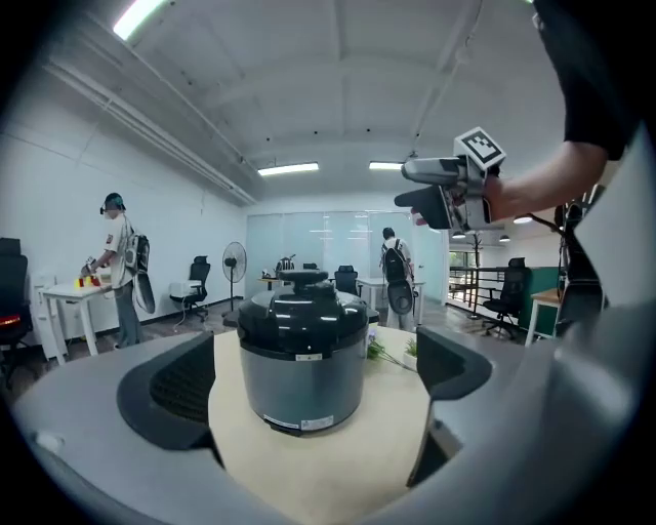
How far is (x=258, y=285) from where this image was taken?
162.99 inches

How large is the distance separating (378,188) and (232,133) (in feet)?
12.736

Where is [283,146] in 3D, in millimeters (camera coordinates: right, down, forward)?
(-941, -2604, 2980)

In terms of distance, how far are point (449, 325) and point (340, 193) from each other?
3974 millimetres

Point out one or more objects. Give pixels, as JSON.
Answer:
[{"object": "cooker", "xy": [304, 361]}]

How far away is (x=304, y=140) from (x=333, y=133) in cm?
65.8

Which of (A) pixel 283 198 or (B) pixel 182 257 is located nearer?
(B) pixel 182 257

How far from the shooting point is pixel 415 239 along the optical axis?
3.783 m

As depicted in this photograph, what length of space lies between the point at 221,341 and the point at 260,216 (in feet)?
14.036

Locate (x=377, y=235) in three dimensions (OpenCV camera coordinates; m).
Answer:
(1.384, -0.660, 3.896)

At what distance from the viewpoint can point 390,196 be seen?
386.3 cm

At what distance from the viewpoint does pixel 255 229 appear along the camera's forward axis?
4.201m

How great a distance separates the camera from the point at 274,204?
4175mm

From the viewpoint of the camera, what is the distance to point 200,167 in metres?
2.141

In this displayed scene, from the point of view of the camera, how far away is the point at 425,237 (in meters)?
3.815

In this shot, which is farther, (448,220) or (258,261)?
(258,261)

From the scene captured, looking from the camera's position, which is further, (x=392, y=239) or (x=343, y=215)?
(x=343, y=215)

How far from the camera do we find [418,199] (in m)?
0.252
